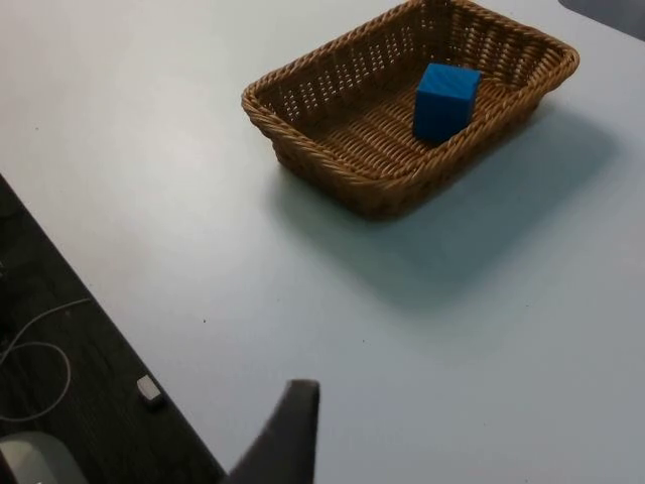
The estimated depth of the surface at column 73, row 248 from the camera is 52.2 centimetres.
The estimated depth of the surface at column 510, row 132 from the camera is 61.9 centimetres.
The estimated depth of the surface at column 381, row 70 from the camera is 66.5 centimetres.
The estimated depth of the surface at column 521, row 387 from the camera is 42.9 centimetres.
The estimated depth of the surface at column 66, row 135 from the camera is 62.7 centimetres.
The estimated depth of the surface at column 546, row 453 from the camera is 39.7 centimetres.
